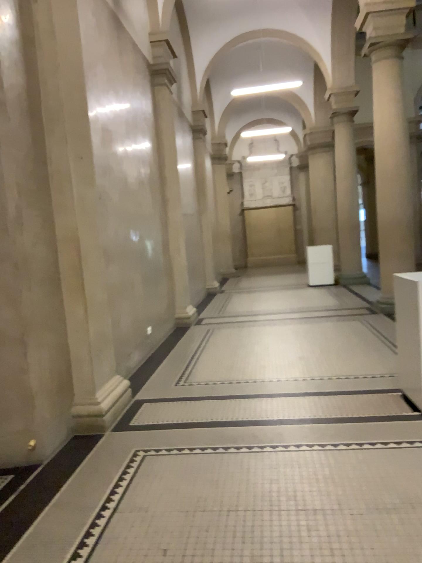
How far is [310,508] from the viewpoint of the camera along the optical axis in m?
2.42

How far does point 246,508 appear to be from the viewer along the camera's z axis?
2463 millimetres

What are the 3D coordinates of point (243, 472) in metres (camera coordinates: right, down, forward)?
(0.19, 1.15, 2.83)

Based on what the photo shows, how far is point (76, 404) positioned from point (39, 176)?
5.78ft

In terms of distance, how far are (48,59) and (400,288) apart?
327cm

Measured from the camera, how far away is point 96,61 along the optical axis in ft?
14.8

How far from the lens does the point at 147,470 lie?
9.73ft

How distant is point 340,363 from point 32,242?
317 cm

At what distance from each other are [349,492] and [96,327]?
2.29 metres

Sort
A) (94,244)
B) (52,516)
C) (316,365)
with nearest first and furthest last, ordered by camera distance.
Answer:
(52,516) < (94,244) < (316,365)

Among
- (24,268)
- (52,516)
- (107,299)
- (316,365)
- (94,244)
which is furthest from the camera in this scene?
(316,365)

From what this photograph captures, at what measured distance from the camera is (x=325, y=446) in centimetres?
310

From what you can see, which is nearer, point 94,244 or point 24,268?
point 24,268

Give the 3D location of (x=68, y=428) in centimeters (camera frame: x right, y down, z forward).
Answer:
(-110, 114, 362)

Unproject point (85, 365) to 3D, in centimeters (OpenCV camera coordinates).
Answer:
(-100, 67, 374)

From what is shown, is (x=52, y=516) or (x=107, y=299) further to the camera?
(x=107, y=299)

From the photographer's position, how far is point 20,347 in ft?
10.4

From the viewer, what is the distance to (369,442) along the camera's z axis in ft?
10.2

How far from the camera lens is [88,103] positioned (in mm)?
4070

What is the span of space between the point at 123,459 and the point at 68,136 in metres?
2.47

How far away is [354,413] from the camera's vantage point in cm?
358

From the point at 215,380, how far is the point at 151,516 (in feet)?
7.29
